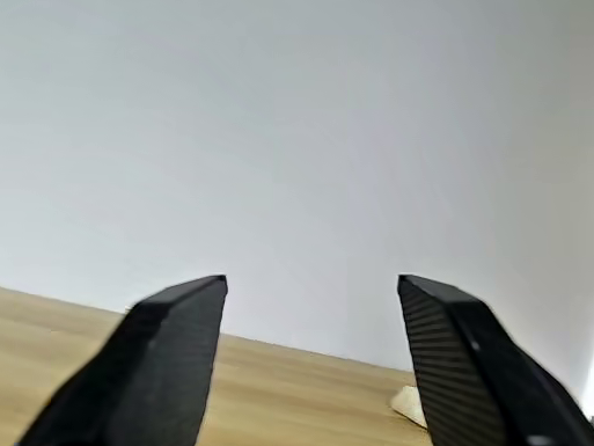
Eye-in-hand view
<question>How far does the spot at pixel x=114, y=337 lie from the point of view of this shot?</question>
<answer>Roughly 0.062 m.</answer>
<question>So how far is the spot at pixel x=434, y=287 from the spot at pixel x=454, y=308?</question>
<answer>Roughly 0.013 m.</answer>
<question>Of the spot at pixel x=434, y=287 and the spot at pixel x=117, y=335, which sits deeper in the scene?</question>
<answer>The spot at pixel x=434, y=287.</answer>
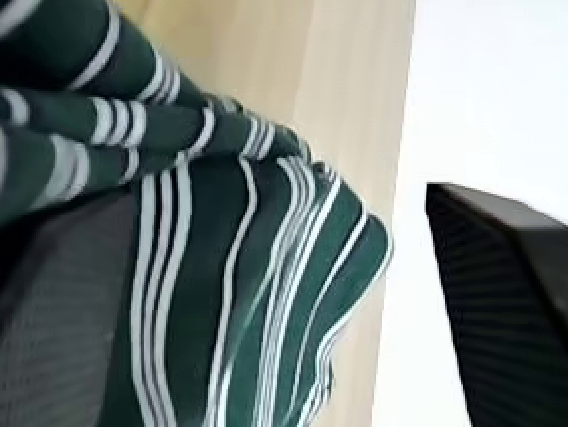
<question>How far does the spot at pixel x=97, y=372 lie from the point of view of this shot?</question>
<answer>Roughly 0.086 m.</answer>
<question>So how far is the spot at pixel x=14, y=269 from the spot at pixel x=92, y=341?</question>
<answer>Roughly 0.020 m.</answer>
